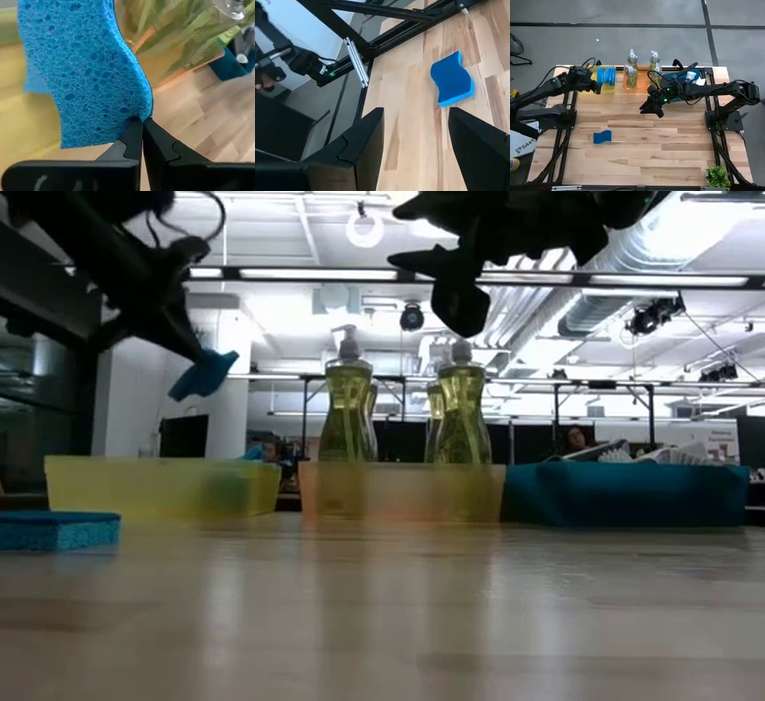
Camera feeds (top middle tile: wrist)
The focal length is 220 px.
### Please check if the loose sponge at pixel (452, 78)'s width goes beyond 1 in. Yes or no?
yes

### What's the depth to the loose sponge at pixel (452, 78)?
I'd estimate 0.41 m.

